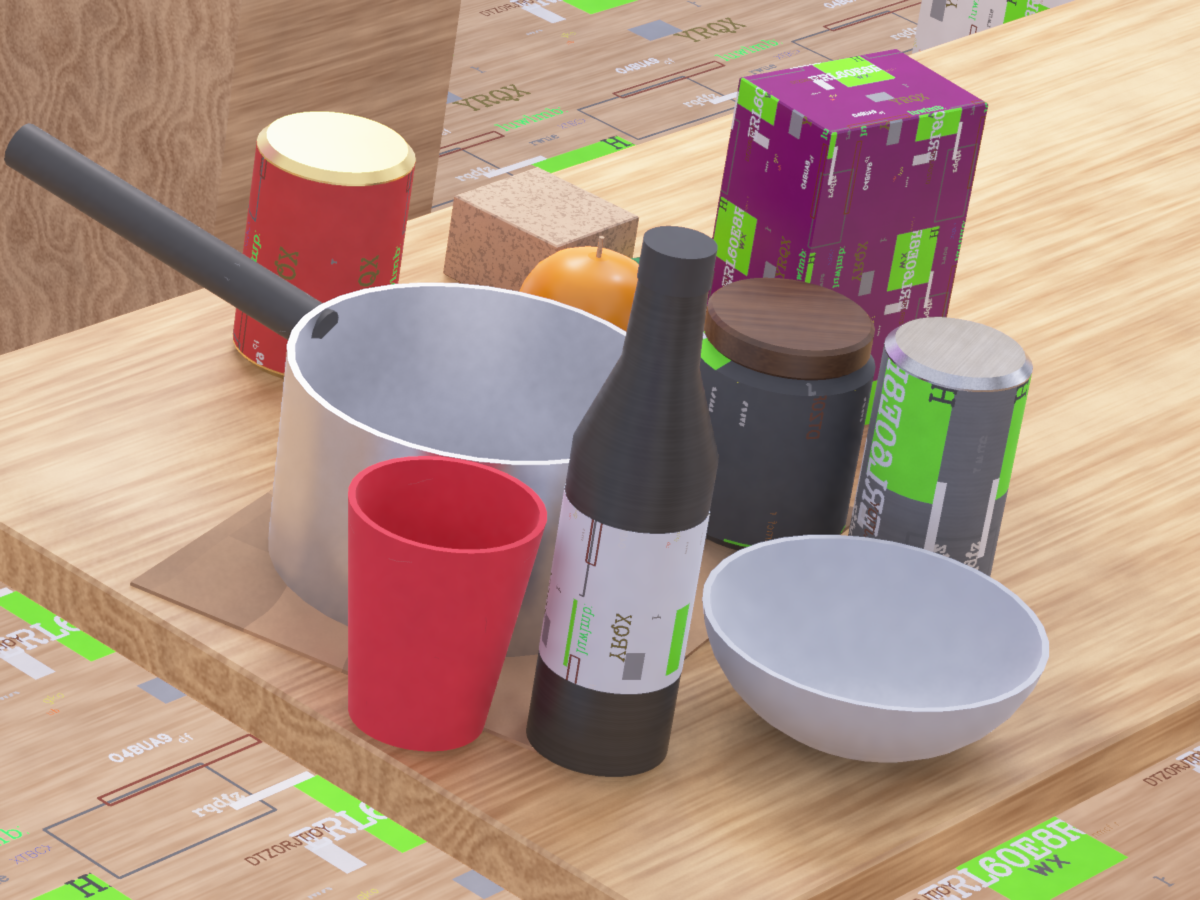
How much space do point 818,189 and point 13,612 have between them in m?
1.281

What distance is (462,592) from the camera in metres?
2.063

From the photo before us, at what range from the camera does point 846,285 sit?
7.820ft

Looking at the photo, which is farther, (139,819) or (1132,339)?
(139,819)

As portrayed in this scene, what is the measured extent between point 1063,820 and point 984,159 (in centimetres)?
82.8

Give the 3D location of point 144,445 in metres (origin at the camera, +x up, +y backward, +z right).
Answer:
(0.002, -2.314, -0.206)

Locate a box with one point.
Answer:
(851,184)

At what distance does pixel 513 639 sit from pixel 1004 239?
1.852ft

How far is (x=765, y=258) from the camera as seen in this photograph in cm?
238.3

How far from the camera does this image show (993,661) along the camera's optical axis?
2199 millimetres

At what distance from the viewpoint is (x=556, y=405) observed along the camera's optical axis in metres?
2.299

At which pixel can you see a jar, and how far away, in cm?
[784,407], 226.2 cm

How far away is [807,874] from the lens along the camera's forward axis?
2.069m

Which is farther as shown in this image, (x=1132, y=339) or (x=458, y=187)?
(x=458, y=187)

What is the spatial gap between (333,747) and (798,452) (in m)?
0.278

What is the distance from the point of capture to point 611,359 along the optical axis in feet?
7.456

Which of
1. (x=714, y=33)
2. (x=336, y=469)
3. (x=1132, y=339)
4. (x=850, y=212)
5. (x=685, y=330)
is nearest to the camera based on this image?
(x=685, y=330)

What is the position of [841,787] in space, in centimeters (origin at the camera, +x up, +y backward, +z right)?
(-14.1, -213.4, 10.1)

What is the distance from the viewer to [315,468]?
2176mm
